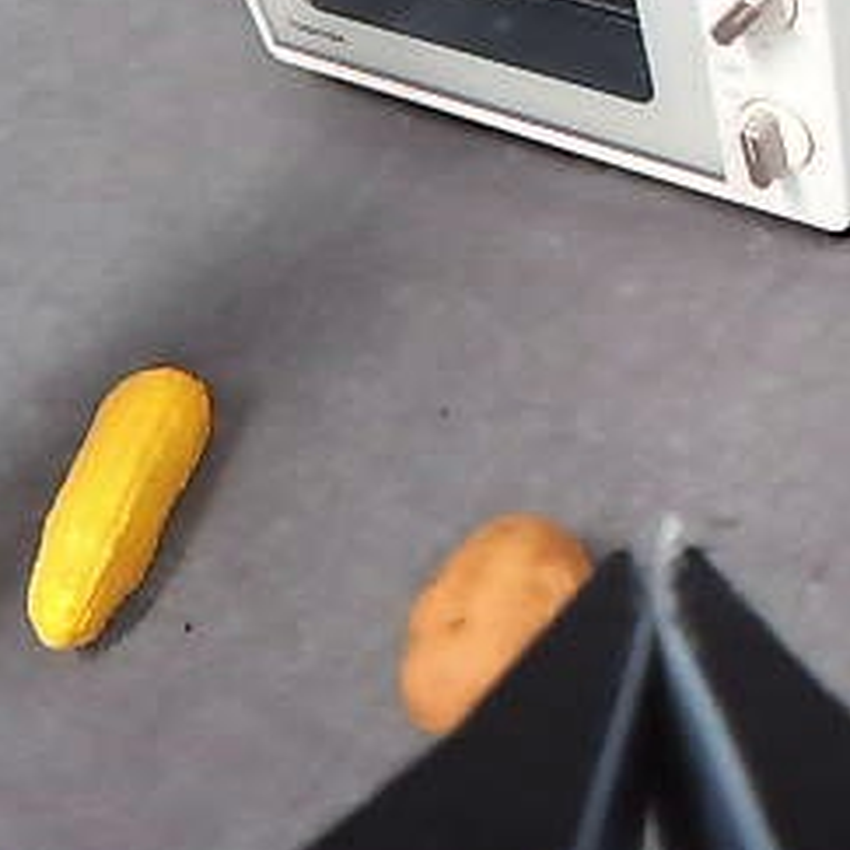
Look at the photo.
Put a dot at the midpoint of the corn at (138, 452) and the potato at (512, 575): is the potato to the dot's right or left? Right.
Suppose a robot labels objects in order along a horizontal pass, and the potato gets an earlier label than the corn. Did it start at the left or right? Right.
